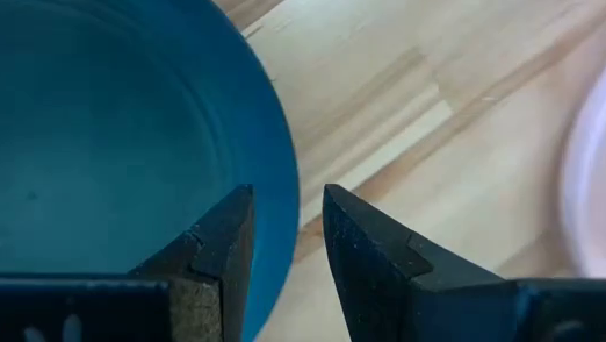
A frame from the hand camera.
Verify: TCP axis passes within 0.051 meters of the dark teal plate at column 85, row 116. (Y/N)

N

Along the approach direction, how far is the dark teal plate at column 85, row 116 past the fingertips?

Close to 41 millimeters.

